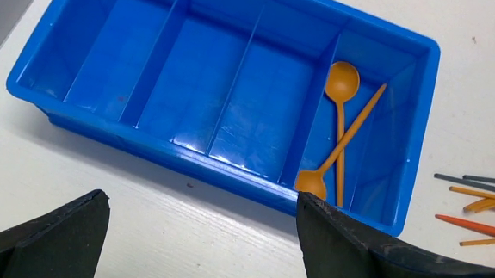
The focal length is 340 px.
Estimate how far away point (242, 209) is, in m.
0.349
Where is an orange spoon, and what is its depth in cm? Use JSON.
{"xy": [310, 181], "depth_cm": 34.2}
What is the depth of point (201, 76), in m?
0.376
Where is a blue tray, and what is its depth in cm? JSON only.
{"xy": [186, 58], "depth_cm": 37.9}
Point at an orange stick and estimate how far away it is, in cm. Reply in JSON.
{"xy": [482, 228], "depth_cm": 36.2}
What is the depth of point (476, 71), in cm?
41.7
